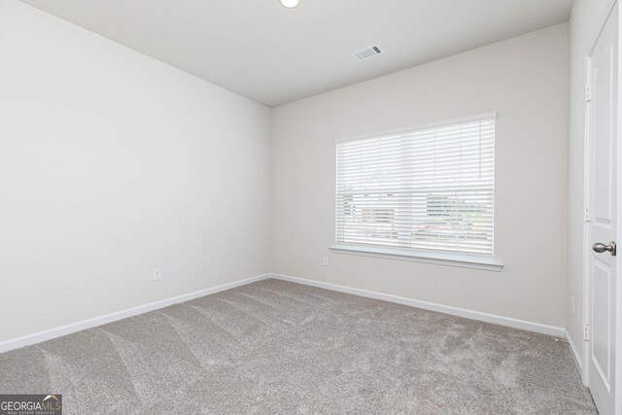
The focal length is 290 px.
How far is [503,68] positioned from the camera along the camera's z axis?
286cm

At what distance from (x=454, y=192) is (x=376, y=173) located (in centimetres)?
98

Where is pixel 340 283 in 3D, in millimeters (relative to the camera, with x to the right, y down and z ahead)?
(408, 1045, 4039)

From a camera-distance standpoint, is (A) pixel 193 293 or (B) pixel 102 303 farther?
(A) pixel 193 293

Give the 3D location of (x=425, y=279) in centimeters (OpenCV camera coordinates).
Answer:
(130, 82, 333)

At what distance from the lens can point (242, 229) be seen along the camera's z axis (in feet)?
14.3

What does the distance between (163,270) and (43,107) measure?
1.92m

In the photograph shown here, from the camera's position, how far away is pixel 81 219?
273cm

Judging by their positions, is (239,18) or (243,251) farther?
(243,251)

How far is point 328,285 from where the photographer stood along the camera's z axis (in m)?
4.14

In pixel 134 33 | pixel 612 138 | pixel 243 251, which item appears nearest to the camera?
pixel 612 138

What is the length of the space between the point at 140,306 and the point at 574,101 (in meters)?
4.45

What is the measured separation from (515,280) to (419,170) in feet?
4.81

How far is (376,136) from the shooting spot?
12.3 feet

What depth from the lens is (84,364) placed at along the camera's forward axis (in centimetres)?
212

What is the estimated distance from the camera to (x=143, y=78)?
3.19 metres

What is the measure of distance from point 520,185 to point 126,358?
3697mm

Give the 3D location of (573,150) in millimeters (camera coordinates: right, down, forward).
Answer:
(2079, -454, 2318)

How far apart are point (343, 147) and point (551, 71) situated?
2.27 m

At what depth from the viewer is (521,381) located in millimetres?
1927

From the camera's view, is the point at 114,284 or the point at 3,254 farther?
the point at 114,284

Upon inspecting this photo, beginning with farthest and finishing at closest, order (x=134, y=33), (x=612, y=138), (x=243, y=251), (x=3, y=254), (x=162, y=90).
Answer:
1. (x=243, y=251)
2. (x=162, y=90)
3. (x=134, y=33)
4. (x=3, y=254)
5. (x=612, y=138)

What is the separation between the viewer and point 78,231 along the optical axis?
2.72 meters
